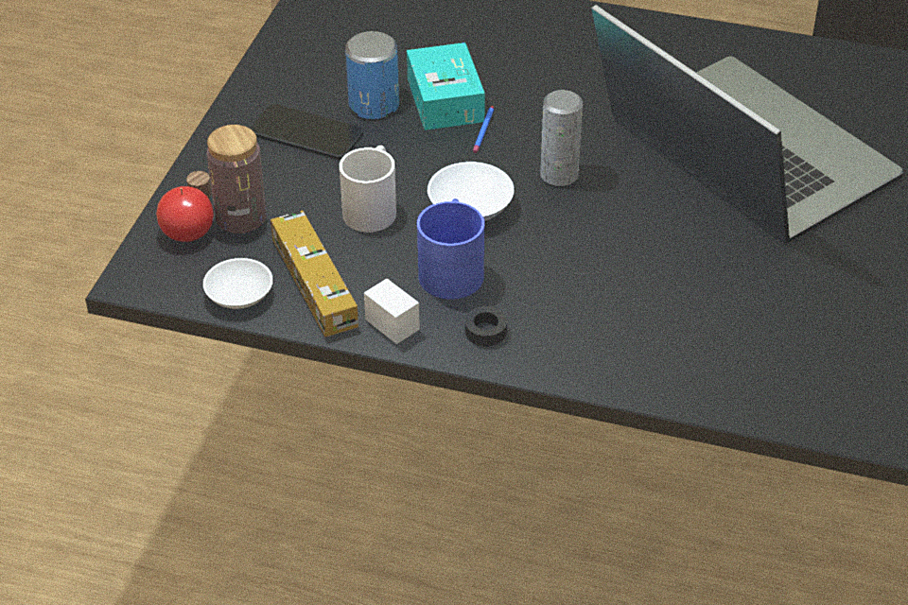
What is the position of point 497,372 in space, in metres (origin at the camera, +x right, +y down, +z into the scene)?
(0.055, 0.088, 2.112)

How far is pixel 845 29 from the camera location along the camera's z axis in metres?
3.69

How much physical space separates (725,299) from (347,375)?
1067 millimetres

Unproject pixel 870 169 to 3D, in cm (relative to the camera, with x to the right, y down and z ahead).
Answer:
(58.3, -18.6, 237.7)

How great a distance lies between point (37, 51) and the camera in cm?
384.8

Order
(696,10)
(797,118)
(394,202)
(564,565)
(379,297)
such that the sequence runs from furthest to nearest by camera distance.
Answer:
(696,10) > (564,565) > (797,118) > (394,202) > (379,297)

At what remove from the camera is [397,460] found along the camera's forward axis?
116.59 inches

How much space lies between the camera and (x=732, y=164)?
2.26 m

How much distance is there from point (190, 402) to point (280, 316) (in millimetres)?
927

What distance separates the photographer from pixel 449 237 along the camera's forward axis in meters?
2.25

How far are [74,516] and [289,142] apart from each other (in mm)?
844

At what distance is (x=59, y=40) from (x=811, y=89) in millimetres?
1990

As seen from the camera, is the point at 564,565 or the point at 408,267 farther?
the point at 564,565

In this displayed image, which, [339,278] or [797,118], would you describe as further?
[797,118]

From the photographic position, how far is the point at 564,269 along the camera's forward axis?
2.25m

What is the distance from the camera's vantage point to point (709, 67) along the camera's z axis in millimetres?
2552

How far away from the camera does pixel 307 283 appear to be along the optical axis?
85.62 inches

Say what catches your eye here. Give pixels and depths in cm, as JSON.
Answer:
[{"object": "can", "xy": [561, 138], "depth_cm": 230.7}, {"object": "pen", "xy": [483, 129], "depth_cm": 245.3}]
